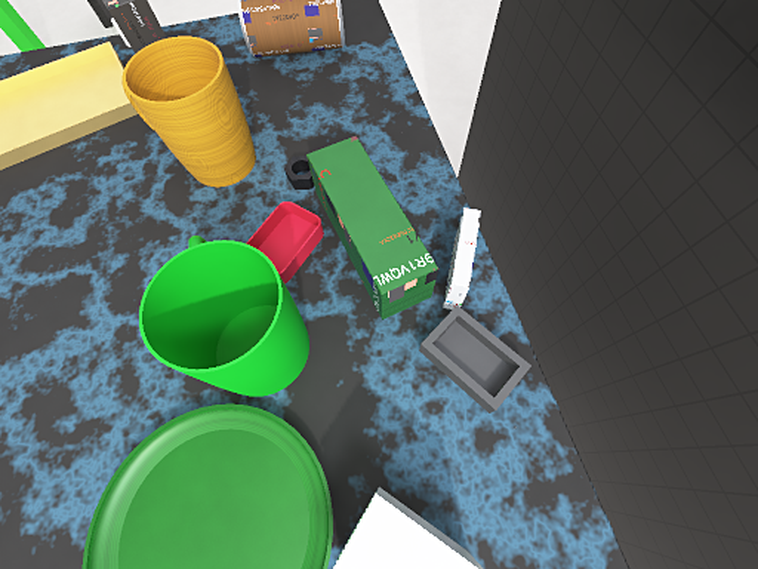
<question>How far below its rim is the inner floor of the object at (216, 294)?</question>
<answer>about 11.0 centimeters</answer>
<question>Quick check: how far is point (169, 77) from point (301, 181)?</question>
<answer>about 15.8 centimeters</answer>
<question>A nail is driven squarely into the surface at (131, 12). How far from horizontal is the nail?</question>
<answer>about 0°</answer>
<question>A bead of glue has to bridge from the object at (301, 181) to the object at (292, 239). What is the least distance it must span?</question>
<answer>about 3.1 centimeters</answer>
